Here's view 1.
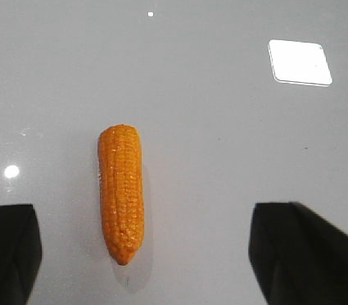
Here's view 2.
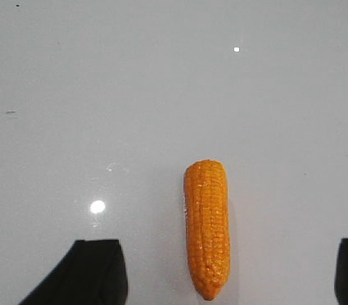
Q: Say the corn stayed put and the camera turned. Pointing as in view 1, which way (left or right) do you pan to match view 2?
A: Left
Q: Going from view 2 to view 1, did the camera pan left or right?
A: Right
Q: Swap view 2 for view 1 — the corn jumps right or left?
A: Left
